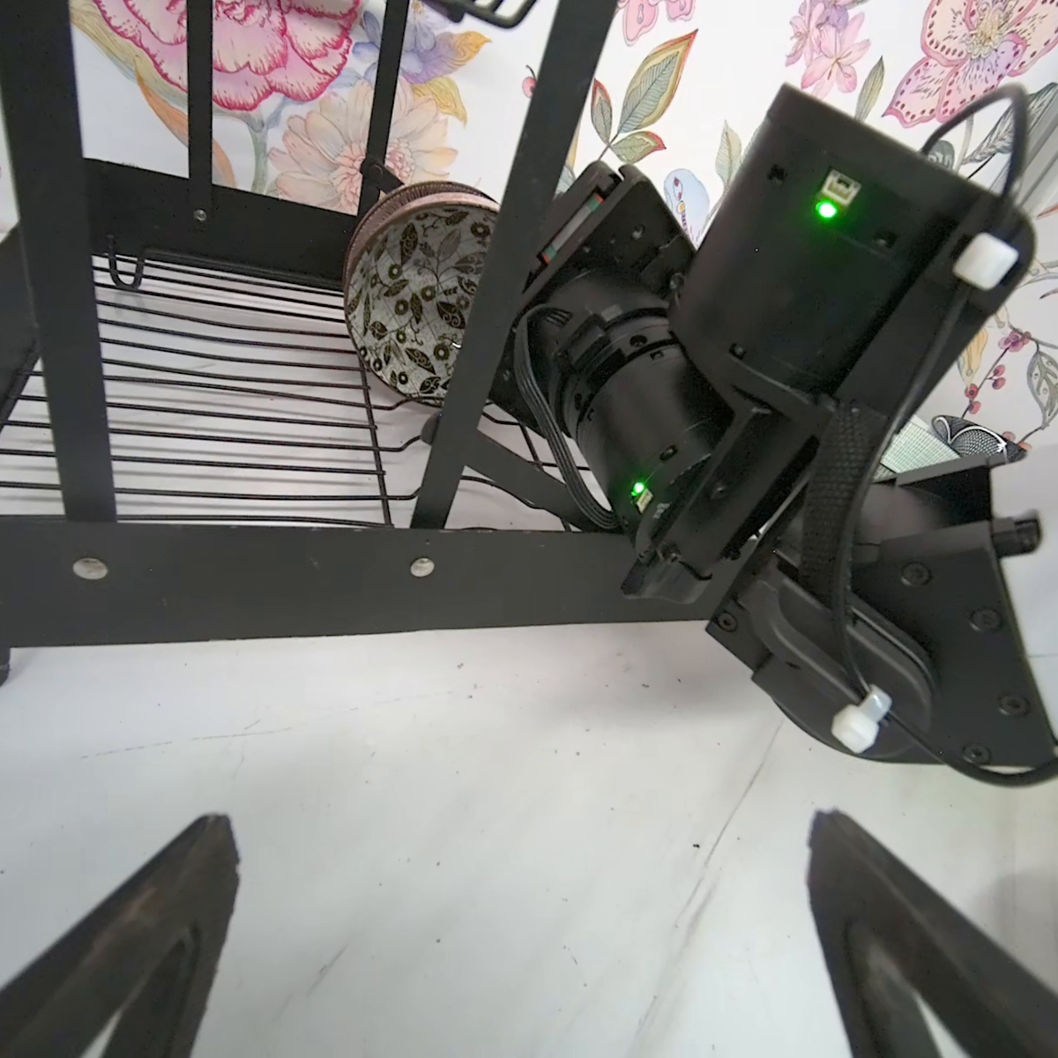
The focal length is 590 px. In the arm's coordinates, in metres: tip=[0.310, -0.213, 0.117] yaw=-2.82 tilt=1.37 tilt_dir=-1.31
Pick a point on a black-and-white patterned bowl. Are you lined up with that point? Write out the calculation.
Black-and-white patterned bowl: pixel (418, 294)
Going straight down, the gripper lands at: (399, 1046)
Offset right in the picture ≈ -0.046 m, ignoring height (the point only appears right of the landing spot because of the viewpoint)
Offset up in the picture ≈ 0.277 m
Picture right, in the arm's axes = (cos(yaw), sin(yaw)) = (cos(-2.82), sin(-2.82)) = (-0.949, -0.316)
Picture up, in the arm's axes = (-sin(yaw), cos(yaw)) = (0.316, -0.949)
Move = offset right × picture right + offset up × picture up = -0.046 × (-0.949, -0.316) + 0.277 × (0.316, -0.949) = (0.131, -0.248) m
Goal = tip + move = (0.310, -0.213) + (0.131, -0.248) = (0.441, -0.461) m
Length of the move = √(0.131² + (-0.248)²) = 0.280 m
Lined up (within 0.02 m)? 0.280 ≥ 0.02, so no
